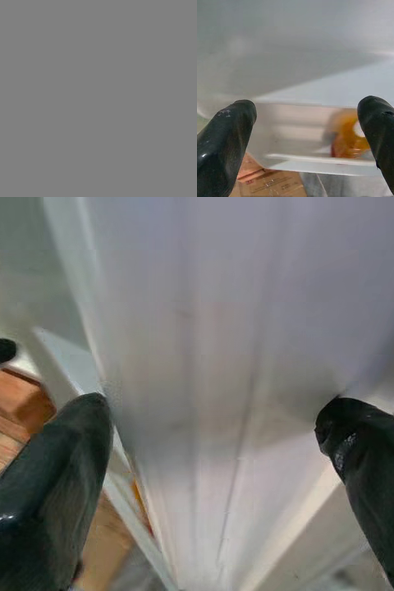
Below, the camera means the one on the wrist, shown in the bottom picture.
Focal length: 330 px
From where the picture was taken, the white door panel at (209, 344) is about 6.8 cm away.
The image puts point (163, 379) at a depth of 7.6 cm.
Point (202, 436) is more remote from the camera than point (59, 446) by 3.0 cm.
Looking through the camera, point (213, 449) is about 10.1 cm away.
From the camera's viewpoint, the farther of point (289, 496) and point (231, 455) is point (289, 496).
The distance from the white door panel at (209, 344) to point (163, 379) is 1.5 cm.
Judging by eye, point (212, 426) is 9.3 cm from the camera.
